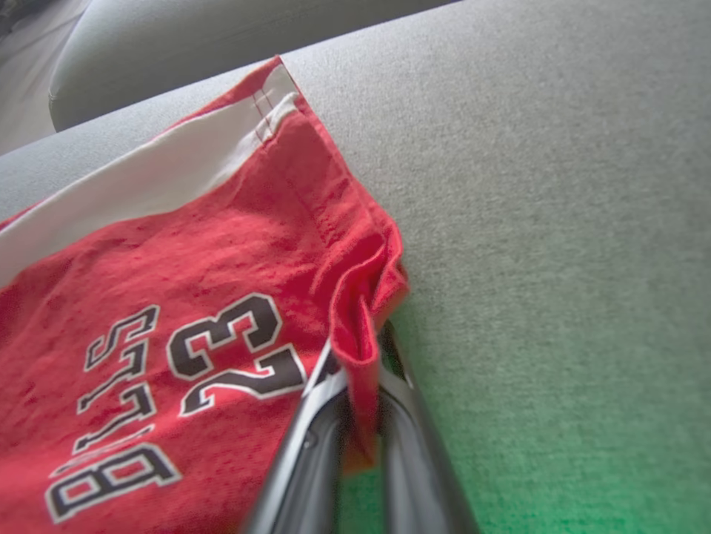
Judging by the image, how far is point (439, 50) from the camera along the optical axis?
0.179 metres

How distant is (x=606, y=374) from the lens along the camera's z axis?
9.3 cm

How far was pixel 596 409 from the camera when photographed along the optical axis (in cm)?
9.0

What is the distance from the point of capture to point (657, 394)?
8.8 centimetres

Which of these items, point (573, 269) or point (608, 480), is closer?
point (608, 480)

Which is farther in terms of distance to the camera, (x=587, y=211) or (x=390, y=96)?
(x=390, y=96)

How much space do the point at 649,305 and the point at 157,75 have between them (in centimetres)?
46.2

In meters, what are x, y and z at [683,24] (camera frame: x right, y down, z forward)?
(0.135, -0.100, 0.143)

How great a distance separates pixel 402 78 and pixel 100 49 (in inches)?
16.36

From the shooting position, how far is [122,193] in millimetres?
164

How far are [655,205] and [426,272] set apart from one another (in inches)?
2.90

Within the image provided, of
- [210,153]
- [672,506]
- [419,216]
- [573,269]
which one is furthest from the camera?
[210,153]

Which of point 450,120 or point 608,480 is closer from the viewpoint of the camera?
point 608,480

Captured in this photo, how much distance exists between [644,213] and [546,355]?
57mm

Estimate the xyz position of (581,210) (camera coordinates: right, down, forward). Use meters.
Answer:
(0.073, -0.018, 0.117)

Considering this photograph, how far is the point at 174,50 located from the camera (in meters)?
0.375

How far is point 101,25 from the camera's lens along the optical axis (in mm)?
419

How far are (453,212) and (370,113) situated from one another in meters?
0.071

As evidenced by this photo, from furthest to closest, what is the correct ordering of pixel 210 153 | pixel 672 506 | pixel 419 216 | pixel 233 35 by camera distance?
pixel 233 35 > pixel 210 153 > pixel 419 216 > pixel 672 506

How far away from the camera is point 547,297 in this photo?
106mm

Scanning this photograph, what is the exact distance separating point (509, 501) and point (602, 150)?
0.116m

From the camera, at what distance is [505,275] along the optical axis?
11.3 cm

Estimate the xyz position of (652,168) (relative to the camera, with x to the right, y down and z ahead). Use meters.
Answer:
(0.098, -0.032, 0.119)
